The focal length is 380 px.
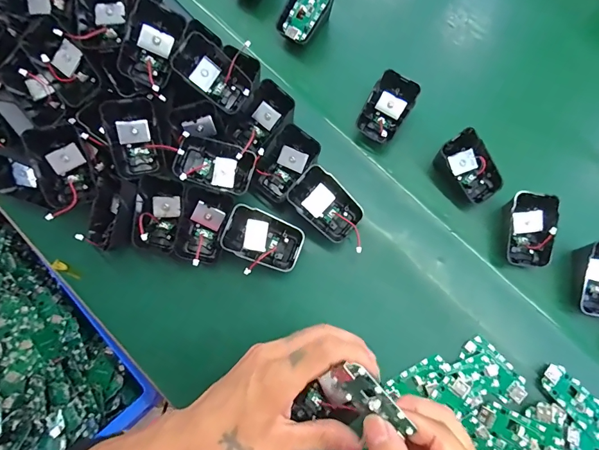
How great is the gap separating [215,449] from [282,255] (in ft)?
0.55

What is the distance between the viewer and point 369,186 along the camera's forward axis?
0.38m

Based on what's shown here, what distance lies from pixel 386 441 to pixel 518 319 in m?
0.20

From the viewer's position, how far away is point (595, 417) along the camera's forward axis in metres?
0.31

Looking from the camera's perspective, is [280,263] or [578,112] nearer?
[280,263]

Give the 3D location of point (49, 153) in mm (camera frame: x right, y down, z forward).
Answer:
(-218, -62, 345)

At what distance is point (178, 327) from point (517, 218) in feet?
1.11

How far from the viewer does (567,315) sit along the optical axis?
0.35 meters

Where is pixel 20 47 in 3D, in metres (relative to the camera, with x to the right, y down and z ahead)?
(-0.250, -0.160, 0.358)

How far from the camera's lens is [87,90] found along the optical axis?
0.36 m

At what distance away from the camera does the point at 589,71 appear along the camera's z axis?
1.626 feet

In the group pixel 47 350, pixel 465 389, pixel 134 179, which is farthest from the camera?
pixel 47 350

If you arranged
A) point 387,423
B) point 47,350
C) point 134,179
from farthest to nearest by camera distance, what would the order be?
point 47,350 > point 134,179 > point 387,423

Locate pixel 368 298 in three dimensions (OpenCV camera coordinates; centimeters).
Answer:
(6.8, 7.1, 36.3)

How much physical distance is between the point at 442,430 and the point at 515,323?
6.64 inches

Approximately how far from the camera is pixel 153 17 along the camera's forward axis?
344 millimetres

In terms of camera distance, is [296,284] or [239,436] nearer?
[239,436]

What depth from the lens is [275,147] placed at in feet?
1.21

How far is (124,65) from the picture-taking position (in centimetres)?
35.1

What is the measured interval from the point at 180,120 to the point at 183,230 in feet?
0.34

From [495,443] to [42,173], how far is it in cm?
45.6

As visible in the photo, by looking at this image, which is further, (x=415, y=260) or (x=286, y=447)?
(x=415, y=260)

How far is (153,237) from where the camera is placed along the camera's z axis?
1.221 ft
